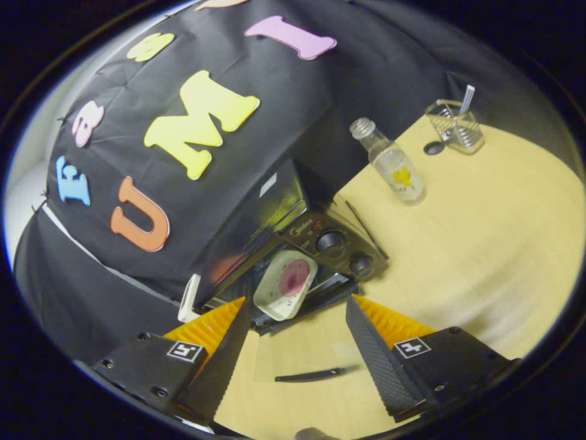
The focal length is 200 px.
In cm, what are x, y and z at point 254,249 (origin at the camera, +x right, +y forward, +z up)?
(-4.8, 23.8, -4.2)

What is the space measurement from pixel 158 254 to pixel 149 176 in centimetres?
38.0

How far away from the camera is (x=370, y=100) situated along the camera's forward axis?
17.47 inches

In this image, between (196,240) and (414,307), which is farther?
(196,240)

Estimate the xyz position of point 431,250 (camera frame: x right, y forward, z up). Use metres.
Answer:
(0.214, 0.244, -0.051)

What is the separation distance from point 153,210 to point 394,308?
769 mm

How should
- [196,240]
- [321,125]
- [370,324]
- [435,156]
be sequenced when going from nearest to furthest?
[370,324] → [435,156] → [321,125] → [196,240]

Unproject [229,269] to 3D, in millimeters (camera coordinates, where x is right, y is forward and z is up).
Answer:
(-95, 271, -82)

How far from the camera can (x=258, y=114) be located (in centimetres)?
47.8

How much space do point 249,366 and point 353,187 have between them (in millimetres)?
609

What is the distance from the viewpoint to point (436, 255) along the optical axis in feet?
0.756

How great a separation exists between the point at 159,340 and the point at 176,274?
0.859m

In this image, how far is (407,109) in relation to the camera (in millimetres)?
450

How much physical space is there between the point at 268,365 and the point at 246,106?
29.69 inches

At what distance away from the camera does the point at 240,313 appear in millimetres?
122

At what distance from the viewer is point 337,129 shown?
19.60 inches

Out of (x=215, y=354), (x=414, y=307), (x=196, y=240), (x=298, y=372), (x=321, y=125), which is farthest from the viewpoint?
(x=196, y=240)

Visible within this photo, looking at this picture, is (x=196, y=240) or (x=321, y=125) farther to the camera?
(x=196, y=240)

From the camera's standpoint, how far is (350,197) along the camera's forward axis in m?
0.507

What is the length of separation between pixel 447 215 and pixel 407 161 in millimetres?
123

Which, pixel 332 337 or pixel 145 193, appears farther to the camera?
pixel 145 193

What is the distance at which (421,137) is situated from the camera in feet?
1.334

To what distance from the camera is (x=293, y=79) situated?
0.414 meters
